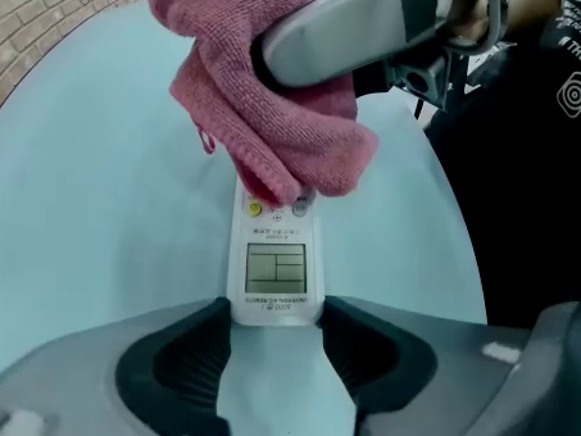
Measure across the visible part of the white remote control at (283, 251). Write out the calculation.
Physical span ≈ 3.7 cm
Edges: (230, 251), (321, 251)
Apparent span = 321 - 230 = 91 px
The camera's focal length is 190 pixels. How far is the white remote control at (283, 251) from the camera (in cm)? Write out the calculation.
Depth = focal length * physical span / apparent span = 190 * 3.7 / 91 = 7.7 cm
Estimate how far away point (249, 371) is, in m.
0.09
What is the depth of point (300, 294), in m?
0.07
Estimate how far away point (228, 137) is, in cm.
9.3
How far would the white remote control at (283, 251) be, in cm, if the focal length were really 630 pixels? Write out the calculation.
Depth = focal length * physical span / apparent span = 630 * 3.7 / 91 = 25.6 cm
